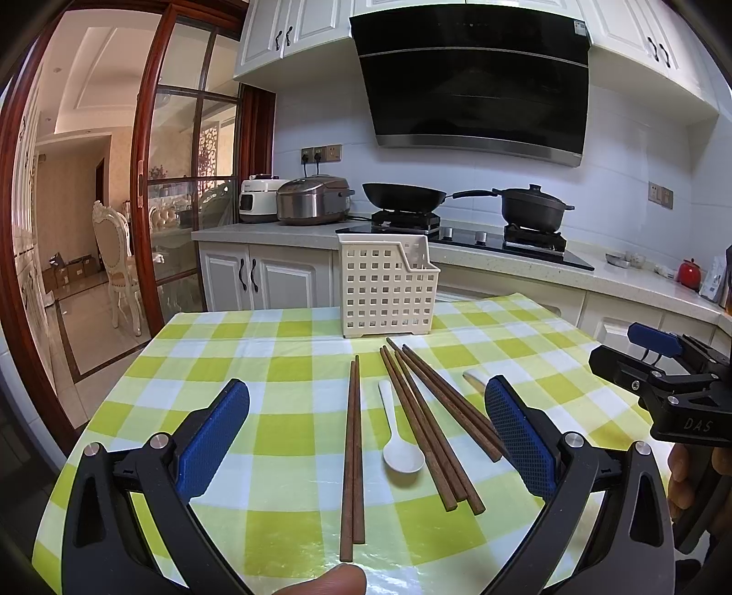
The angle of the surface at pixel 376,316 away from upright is 1 degree.
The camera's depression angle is 20 degrees.
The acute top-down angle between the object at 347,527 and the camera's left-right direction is 90 degrees.
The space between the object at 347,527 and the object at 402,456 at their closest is 2.6cm.
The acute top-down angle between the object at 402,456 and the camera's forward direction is 13 degrees.
